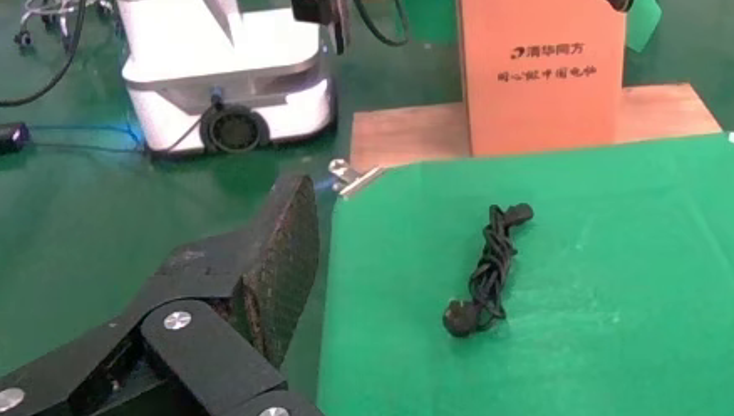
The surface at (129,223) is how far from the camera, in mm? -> Roughly 2288 mm.
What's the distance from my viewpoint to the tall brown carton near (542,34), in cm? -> Roughly 175.8 cm.
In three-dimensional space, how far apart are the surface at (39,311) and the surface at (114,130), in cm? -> Roughly 87.1 cm.
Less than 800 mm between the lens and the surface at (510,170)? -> No.
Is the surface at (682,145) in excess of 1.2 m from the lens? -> No.
